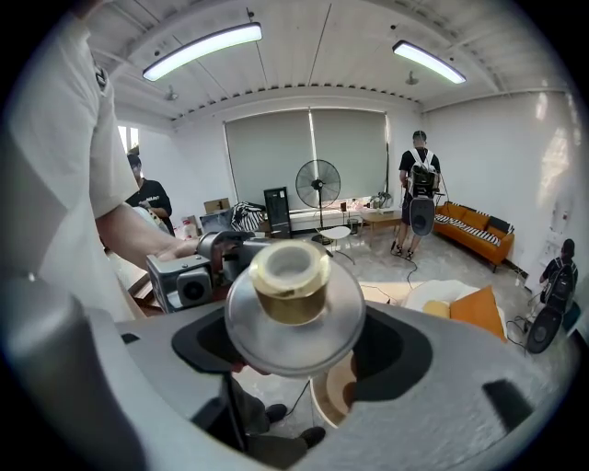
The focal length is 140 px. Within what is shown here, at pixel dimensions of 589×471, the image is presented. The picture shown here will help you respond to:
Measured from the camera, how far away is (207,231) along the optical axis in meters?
2.470

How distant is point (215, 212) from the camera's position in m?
2.529

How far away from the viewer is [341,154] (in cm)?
274.1

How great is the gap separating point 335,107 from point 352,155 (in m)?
1.132

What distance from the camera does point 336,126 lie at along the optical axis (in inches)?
98.65

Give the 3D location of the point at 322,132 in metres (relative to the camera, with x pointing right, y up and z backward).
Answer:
(0.554, 2.124, -2.554)

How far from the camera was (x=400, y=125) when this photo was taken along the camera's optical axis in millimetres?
2241

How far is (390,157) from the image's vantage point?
2.683 meters

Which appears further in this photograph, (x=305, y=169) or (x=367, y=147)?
(x=367, y=147)

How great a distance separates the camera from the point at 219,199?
111.35 inches

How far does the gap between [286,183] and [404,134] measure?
3.007 m

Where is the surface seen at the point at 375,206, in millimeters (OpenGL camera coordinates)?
(1509, 482, -2407)

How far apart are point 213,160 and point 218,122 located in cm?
82.6

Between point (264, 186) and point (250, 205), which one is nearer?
point (250, 205)

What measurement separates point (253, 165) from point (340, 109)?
228.1cm

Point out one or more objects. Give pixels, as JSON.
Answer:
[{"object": "round silver container", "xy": [295, 349]}]

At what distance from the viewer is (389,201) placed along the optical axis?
294.1 cm
